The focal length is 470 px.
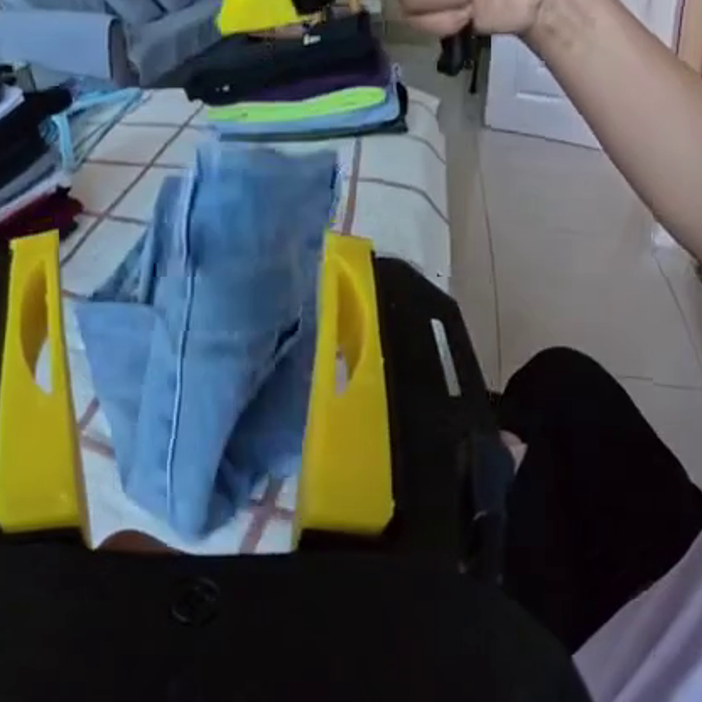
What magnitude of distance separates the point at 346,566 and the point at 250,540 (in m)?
0.371

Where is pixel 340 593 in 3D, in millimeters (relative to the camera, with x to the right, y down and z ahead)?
(1, 31, 59)

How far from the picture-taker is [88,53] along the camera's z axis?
1.737 metres

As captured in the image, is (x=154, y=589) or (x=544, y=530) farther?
(x=544, y=530)

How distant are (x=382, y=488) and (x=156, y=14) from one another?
3.627 m

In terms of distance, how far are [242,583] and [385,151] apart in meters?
0.936

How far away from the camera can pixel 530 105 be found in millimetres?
2436

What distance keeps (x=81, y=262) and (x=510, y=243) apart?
1688 millimetres

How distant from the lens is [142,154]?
0.874m

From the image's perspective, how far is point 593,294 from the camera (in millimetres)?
1757

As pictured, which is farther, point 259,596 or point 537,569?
point 537,569

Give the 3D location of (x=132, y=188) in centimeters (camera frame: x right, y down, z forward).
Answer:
(-40.0, -30.1, 78.0)

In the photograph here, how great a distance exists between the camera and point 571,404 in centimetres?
56.7

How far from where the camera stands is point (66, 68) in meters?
1.808

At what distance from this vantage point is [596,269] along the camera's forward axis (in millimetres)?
1847

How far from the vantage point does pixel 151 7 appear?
2.493 metres

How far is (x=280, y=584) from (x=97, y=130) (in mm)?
1216

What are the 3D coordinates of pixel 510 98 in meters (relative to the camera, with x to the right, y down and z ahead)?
(0.986, -1.308, 2.429)

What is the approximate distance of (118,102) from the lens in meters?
1.081
